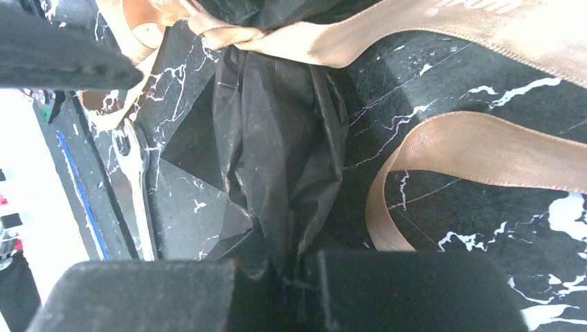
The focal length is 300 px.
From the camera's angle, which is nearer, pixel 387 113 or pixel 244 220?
pixel 244 220

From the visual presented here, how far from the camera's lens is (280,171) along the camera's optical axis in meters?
0.08

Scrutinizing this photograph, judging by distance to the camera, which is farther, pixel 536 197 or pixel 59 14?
pixel 59 14

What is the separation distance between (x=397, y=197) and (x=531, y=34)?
6.7cm

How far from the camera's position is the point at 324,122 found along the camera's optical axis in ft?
0.31

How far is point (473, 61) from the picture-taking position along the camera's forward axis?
9.7 cm

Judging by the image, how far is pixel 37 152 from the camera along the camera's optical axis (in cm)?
44.9

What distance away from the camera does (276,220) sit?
0.08 metres

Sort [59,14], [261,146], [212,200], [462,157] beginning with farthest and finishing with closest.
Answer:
1. [59,14]
2. [212,200]
3. [462,157]
4. [261,146]

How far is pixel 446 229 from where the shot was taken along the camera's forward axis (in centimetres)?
11.2

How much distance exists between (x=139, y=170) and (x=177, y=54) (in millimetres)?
105

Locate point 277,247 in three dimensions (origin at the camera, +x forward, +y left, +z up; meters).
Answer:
(0.075, 0.004, -0.019)

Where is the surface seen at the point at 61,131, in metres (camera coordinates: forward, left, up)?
(0.370, 0.289, 0.047)

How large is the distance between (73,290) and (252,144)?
0.06m

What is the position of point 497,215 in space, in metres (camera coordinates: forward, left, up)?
(0.101, -0.069, -0.016)

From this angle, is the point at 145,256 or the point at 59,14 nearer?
the point at 145,256

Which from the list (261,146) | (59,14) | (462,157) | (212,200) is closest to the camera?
(261,146)

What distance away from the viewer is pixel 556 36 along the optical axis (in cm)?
8.3

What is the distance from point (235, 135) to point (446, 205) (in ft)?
0.26

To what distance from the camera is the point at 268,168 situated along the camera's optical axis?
0.08m

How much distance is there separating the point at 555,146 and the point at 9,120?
72.5cm

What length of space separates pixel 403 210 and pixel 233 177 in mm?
71

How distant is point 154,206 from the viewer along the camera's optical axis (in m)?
0.25
